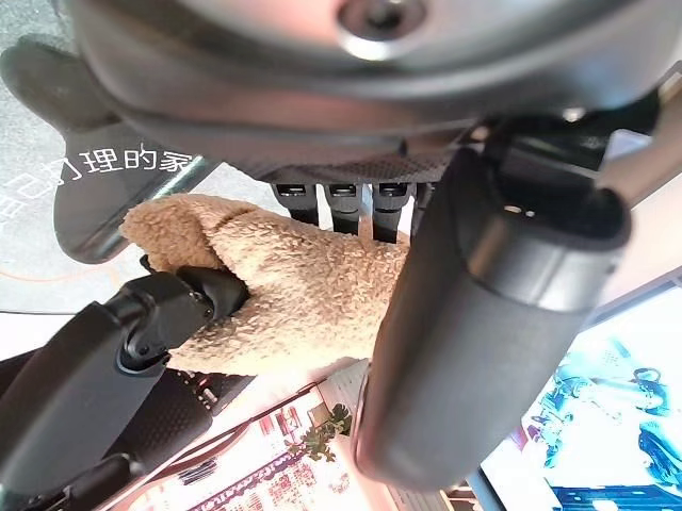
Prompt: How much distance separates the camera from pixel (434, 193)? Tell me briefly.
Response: Somewhere near 6.4cm.

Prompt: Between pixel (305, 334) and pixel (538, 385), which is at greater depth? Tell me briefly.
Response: Pixel (305, 334).

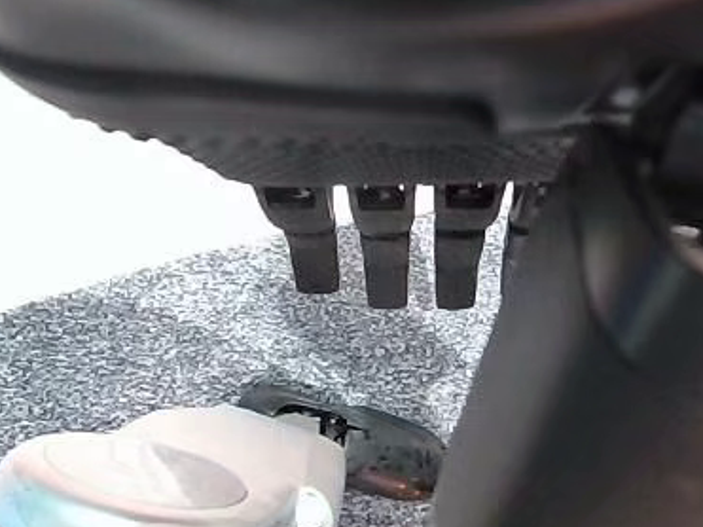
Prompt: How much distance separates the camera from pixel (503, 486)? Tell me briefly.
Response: Somewhere near 6.4cm.

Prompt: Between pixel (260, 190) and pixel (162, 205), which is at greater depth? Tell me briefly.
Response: Pixel (162, 205).

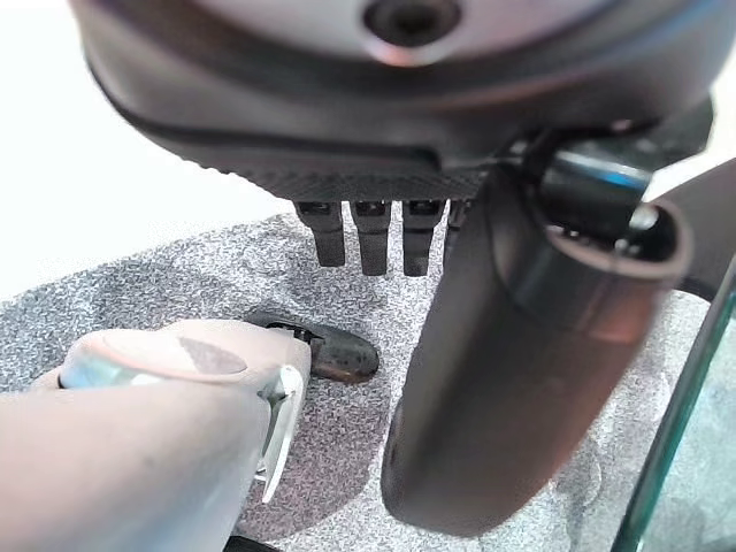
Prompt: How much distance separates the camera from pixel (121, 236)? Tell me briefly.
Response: Somewhere near 43.5cm.

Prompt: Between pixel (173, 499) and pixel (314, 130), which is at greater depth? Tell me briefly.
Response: Pixel (173, 499).

